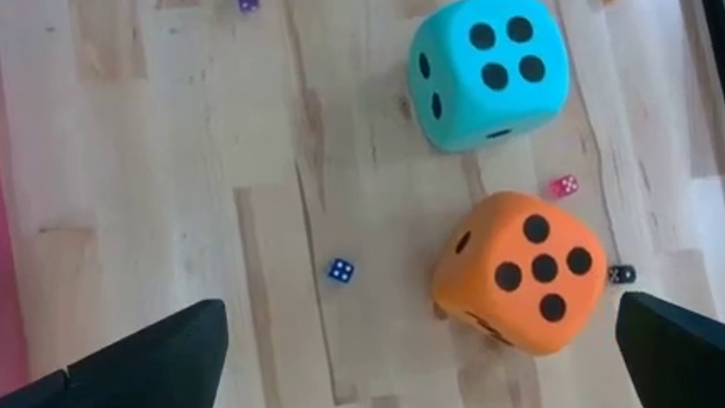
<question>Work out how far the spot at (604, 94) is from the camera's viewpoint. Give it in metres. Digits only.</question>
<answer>0.427</answer>
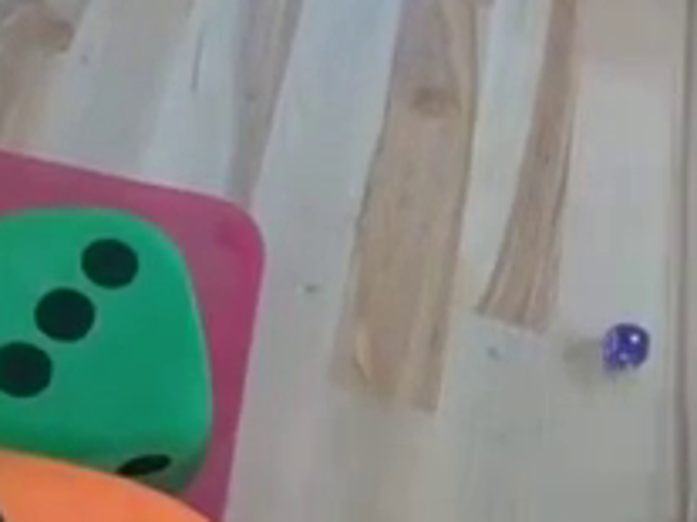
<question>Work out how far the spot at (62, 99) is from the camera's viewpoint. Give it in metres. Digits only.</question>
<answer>0.444</answer>
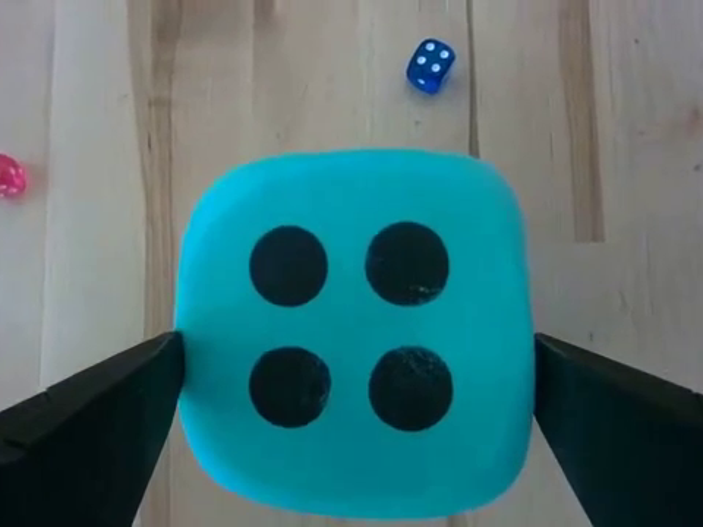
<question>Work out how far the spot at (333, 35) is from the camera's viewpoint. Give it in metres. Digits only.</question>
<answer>0.190</answer>
